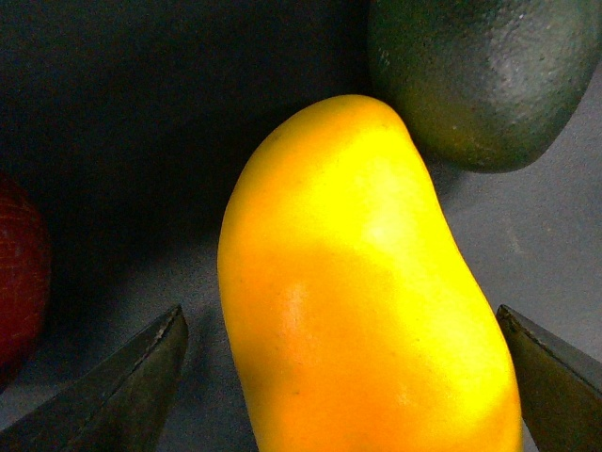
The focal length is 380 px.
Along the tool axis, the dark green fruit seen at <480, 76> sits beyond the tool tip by 1.2cm.
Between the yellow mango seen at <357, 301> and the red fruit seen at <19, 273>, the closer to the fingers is the yellow mango.
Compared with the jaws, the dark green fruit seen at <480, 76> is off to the right.
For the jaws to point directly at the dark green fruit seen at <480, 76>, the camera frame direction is up.
